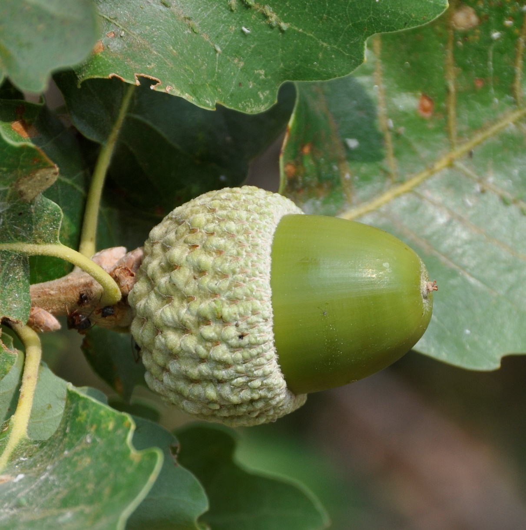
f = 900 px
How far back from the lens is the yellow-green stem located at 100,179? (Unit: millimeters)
90 mm.
